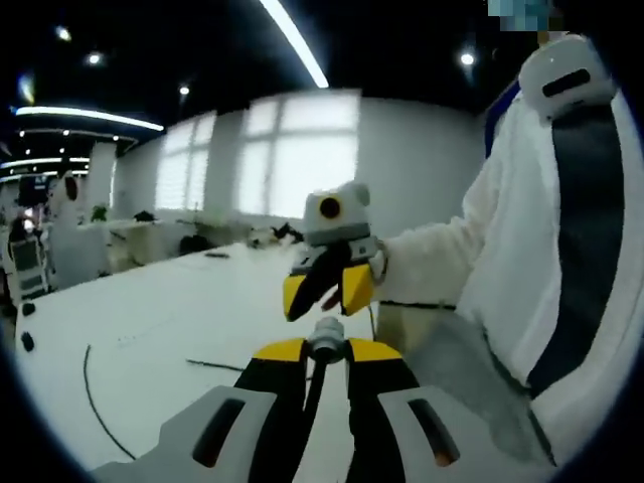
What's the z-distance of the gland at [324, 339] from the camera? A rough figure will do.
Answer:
0.1 meters
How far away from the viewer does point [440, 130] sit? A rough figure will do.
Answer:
2.0 meters
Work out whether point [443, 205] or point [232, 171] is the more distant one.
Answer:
point [232, 171]
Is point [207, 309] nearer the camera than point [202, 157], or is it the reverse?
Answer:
point [207, 309]
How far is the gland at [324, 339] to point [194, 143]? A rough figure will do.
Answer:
3.9 meters
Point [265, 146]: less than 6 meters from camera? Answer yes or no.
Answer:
yes
